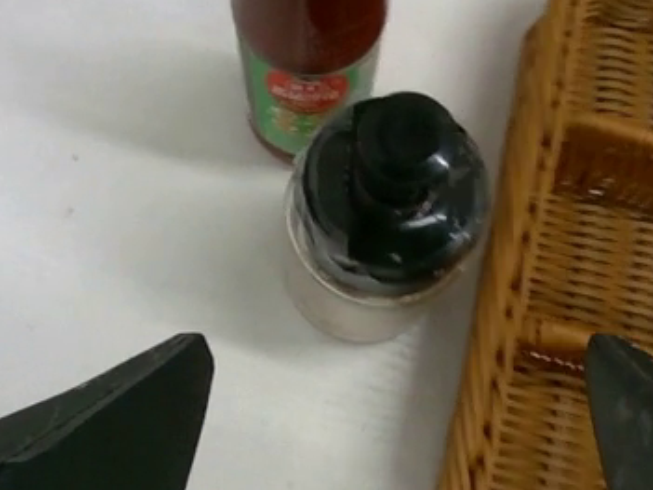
How far does the camera sit from the point at <624, 218>? (in cm) Just the number.
31.8
How far does the camera sit from the point at <125, 164>? (in cm) Just the number.
32.5
How far does the camera sit from the point at <263, 373>? (in cm) Just the number.
30.1
How far does the camera sit from the point at <549, 287>? (in cm) Just the number.
30.8
How far does the camera sit from the point at <359, 438>? (in cm) Just the number.
29.4
How far does the camera sit from the point at <116, 347>? (in cm) Just the number.
30.3
How distant is the point at <624, 218> from the point at <125, 164>? (in cm) Just the number.
22.2
Let me know the depth of the point at <488, 25>. (in cm) Just the number.
35.3
